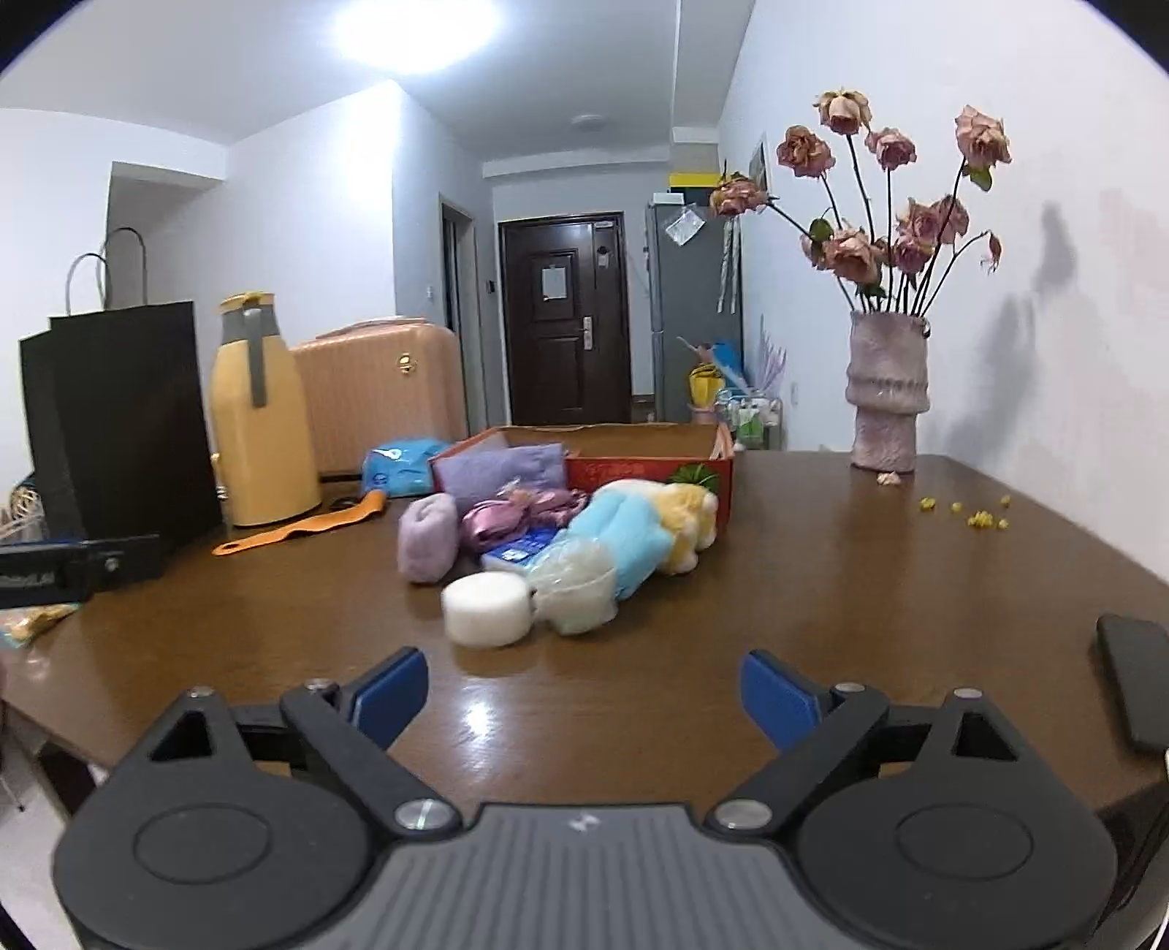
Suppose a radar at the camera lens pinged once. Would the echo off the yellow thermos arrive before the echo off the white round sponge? no
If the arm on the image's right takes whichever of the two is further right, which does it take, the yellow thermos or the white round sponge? the white round sponge
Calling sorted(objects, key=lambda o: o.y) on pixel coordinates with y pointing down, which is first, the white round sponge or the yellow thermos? the yellow thermos
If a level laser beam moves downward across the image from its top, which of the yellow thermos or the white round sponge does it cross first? the yellow thermos
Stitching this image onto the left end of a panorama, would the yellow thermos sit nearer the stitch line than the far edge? no
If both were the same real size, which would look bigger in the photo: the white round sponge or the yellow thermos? the white round sponge
